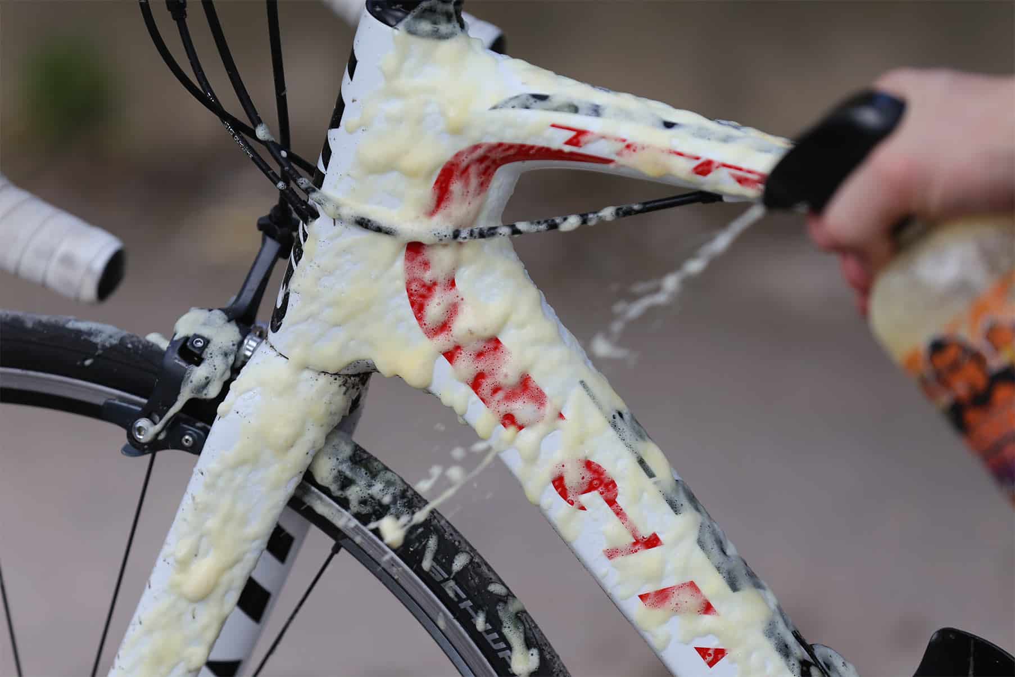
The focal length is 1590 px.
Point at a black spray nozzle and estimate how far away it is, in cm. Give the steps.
Position in the image: (832, 150)
Edges: (769, 207), (893, 96)
Size in the image = √((893 − 769)² + (207 − 96)²) = 166 px
True size ≈ 8.5 cm
Distance = focal length × true size / size in the image = 1590 × 8.5 / 166 = 81.4 cm
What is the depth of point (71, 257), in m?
1.047
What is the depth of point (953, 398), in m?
0.836
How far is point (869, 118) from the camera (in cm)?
80.0
